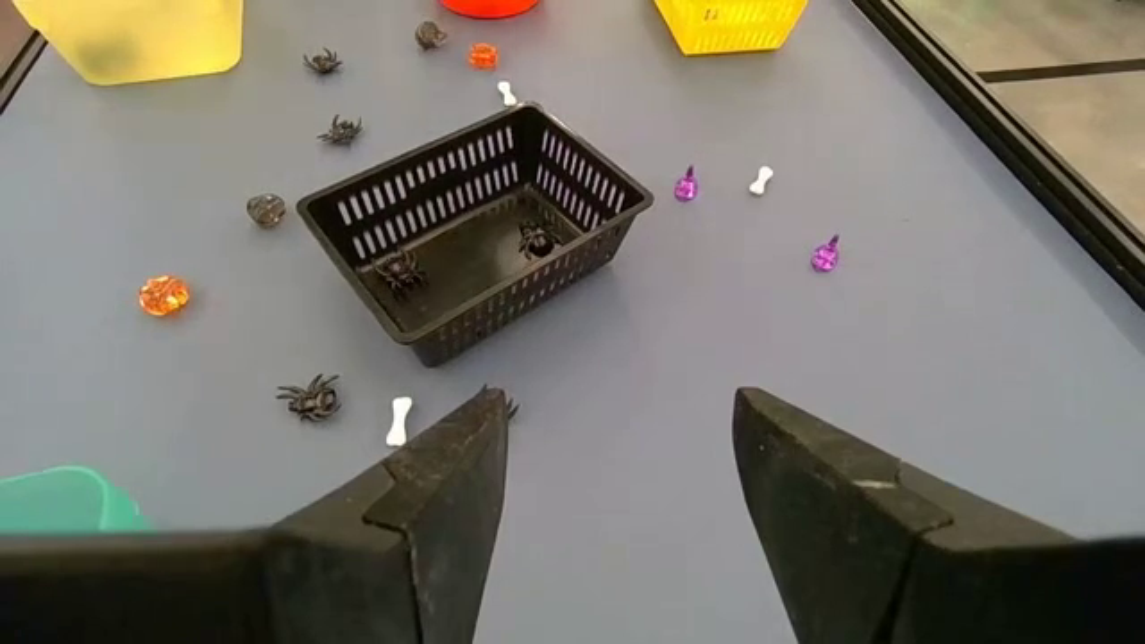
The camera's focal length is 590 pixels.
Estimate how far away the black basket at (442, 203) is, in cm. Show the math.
Real span ≈ 10.8 cm
Edges: (437, 142), (536, 303)
Span in pixels = √((536 − 437)² + (303 − 142)²) = 189 px
Depth = focal length × real span / span in pixels = 590 × 10.8 / 189 = 33.7 cm
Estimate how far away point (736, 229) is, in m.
0.376
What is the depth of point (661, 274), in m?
0.351
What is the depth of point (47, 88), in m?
0.438
